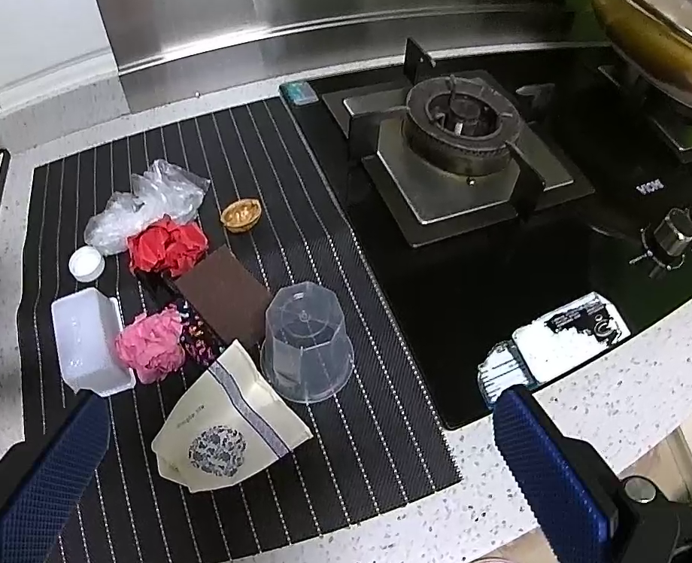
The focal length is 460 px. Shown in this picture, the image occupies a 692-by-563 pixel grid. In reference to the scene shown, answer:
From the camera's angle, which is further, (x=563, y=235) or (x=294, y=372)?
(x=563, y=235)

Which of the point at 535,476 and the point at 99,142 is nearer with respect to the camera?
the point at 535,476

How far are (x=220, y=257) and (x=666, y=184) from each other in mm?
504

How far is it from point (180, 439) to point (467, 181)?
32.9cm

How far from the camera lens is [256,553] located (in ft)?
0.848

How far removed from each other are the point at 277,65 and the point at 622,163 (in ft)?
1.408

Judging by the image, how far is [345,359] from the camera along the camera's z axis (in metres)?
0.306

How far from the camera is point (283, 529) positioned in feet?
0.881

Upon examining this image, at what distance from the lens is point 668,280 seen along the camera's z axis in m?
0.378

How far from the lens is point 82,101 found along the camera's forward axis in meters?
0.442

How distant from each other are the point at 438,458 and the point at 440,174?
253mm

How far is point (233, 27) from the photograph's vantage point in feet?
1.506

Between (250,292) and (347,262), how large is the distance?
0.088 metres

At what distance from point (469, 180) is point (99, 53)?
1.375ft

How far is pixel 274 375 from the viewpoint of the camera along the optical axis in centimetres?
30.4

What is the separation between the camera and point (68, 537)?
0.246 meters

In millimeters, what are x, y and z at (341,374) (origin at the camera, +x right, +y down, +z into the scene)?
(-2, 63, 311)

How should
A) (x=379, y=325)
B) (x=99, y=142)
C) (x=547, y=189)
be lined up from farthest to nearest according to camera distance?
(x=99, y=142), (x=547, y=189), (x=379, y=325)

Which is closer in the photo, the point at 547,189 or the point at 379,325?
the point at 379,325

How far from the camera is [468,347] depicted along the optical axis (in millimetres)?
339

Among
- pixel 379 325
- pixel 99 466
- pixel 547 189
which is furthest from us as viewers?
pixel 547 189

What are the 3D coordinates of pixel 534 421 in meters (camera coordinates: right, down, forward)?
(0.042, 0.031, 0.093)

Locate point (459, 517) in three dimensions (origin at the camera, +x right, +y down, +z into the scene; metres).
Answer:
(0.079, 0.158, 0.277)
